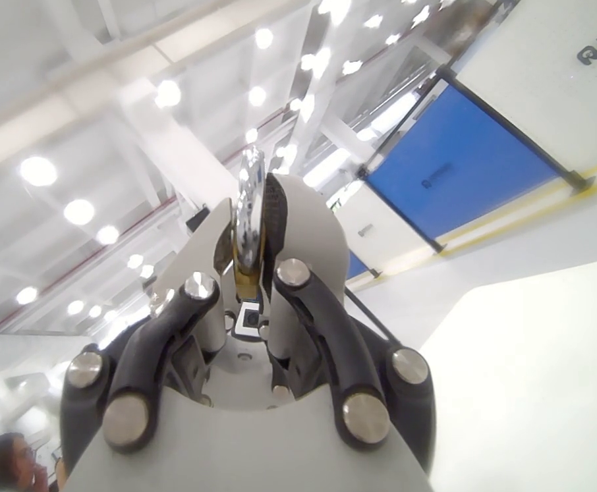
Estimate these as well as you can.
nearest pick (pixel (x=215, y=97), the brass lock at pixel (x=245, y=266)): brass lock at pixel (x=245, y=266)
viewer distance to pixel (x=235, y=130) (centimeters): 540
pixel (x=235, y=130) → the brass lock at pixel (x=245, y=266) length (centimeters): 573
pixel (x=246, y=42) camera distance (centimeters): 394
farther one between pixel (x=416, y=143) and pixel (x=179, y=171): pixel (x=179, y=171)
